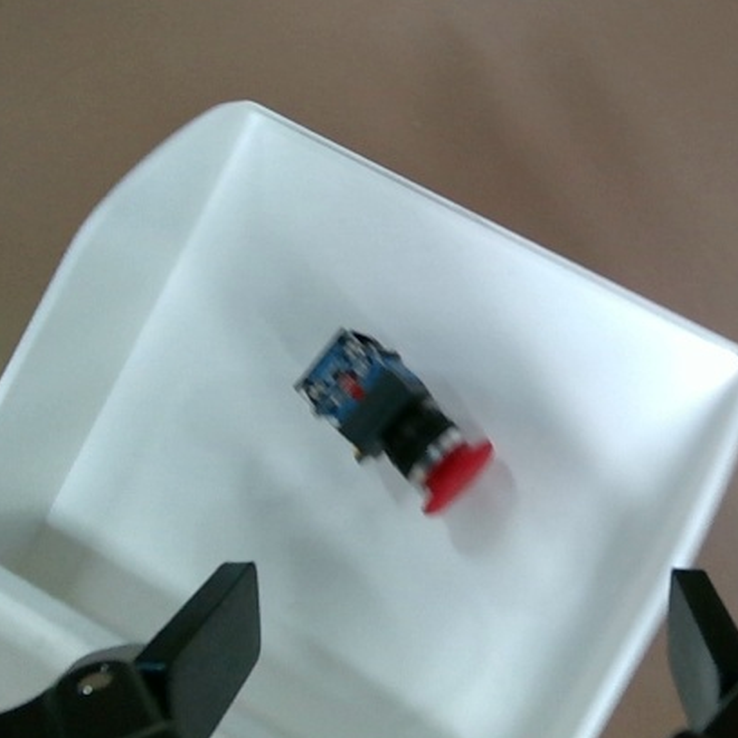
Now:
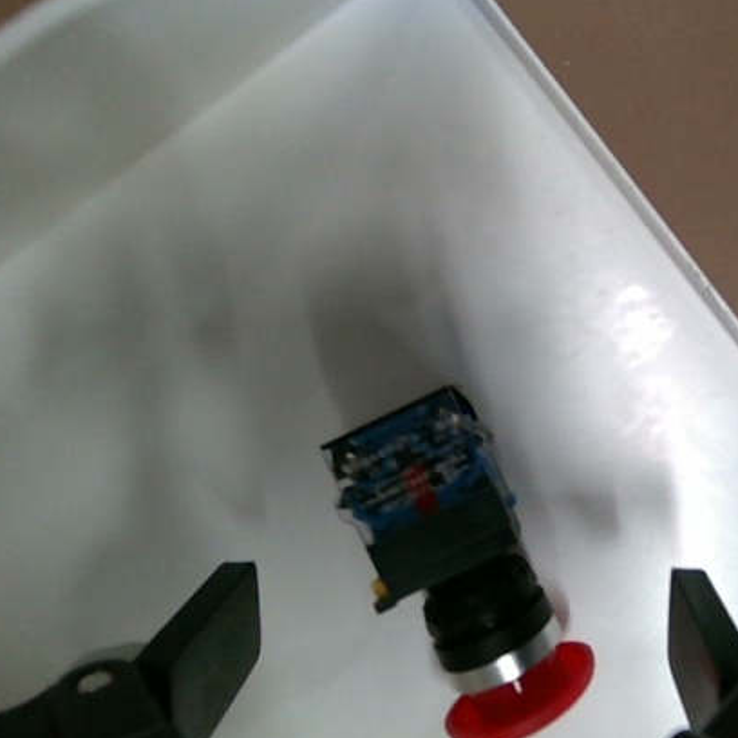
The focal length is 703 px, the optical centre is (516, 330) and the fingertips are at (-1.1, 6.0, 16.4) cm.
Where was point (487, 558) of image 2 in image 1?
[400, 405]
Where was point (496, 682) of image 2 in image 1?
[430, 463]
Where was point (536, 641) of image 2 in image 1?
[443, 435]
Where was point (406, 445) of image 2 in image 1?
[336, 369]
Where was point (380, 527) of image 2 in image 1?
[340, 416]
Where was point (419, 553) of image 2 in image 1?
[365, 419]
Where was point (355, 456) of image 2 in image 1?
[314, 386]
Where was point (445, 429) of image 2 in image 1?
[353, 352]
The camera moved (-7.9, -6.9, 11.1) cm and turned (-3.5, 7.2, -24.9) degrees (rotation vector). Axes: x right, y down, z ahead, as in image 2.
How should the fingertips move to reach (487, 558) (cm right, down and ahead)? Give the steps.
In image 1: (400, 405)
Lens distortion: small
With the camera's turn undone = (400, 405) rotated by (3.5, -7.2, 24.9) degrees = (298, 288)
Parallax in y = 288 - 558 = -270 px
Pixels from centre = 288 - 330 = -42 px
Depth = (focal length * move down - pixels from centre * move ahead) / parallax = (703 * (-6.9) - (-42) * 11.1) / (-270) = (-4850.7 - (-466.2)) / (-270) = -4384.5 / (-270) = 16.2 cm
Right of the camera = (x - centre x) * depth / focal length = (487 - 516) * 16.2 / 703 = -0.7 cm
Down from the camera = (y - centre y) * depth / focal length = (558 - 330) * 16.2 / 703 = 5.3 cm
From the fingertips = (right, down, depth) - fingertips = (-0.7, 5.3, 16.2) - (-1.1, 6.0, 16.4) = (0.4, -0.7, -0.2) cm
Would closing now pinch that exact spot? yes
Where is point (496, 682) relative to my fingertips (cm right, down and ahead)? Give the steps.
In image 1: (430, 463)
Lens distortion: small
With the camera's turn undone = (430, 463) rotated by (3.5, -7.2, 24.9) degrees = (302, 355)
Parallax in y = 355 - 682 = -327 px
Pixels from centre = 355 - 330 = 25 px
Depth = (focal length * move down - pixels from centre * move ahead) / parallax = (703 * (-6.9) - 25 * 11.1) / (-327) = (-4850.7 - 277.5) / (-327) = -5128.2 / (-327) = 15.7 cm
Right of the camera = (x - centre x) * depth / focal length = (496 - 516) * 15.7 / 703 = -0.4 cm
Down from the camera = (y - centre y) * depth / focal length = (682 - 330) * 15.7 / 703 = 7.9 cm
From the fingertips = (right, down, depth) - fingertips = (-0.4, 7.9, 15.7) - (-1.1, 6.0, 16.4) = (0.7, 1.9, -0.7) cm
Would closing now pinch that exact spot? no
